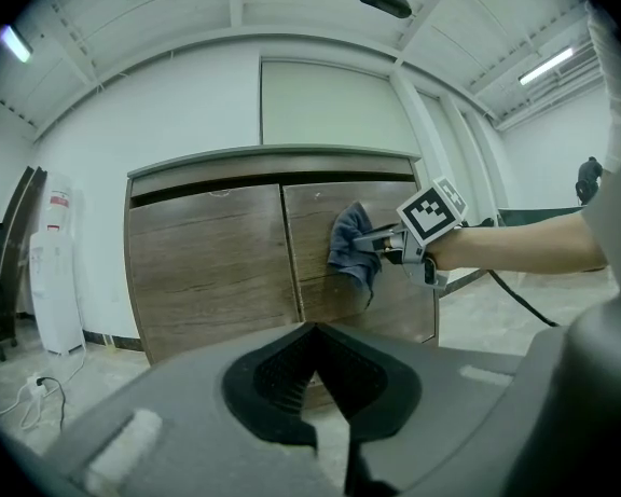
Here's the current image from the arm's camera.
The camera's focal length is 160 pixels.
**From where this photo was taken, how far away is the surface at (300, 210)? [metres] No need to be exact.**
0.33 metres

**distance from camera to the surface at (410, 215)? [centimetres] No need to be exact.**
20 centimetres

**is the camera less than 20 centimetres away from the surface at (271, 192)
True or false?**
false

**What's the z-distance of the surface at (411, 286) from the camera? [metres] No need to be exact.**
0.37 metres

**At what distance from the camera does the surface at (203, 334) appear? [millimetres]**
276 millimetres

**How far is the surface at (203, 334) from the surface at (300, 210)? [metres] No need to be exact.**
0.33 metres

